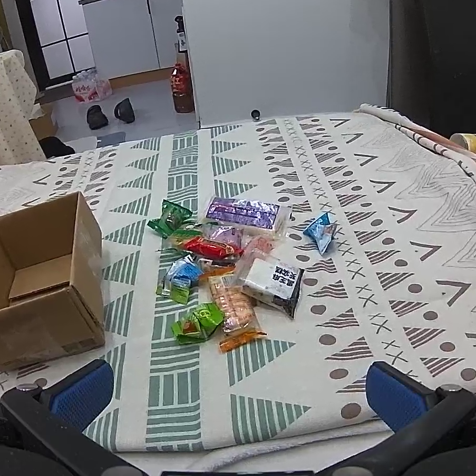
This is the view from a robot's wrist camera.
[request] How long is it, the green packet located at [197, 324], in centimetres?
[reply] about 5.8 cm
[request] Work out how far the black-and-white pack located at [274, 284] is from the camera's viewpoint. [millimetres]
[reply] about 432 mm
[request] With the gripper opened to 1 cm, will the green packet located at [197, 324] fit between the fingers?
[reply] no
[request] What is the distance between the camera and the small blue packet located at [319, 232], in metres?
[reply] about 0.507 m
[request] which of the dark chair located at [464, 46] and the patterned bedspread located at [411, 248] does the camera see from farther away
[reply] the dark chair
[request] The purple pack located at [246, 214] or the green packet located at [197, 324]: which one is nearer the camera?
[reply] the green packet
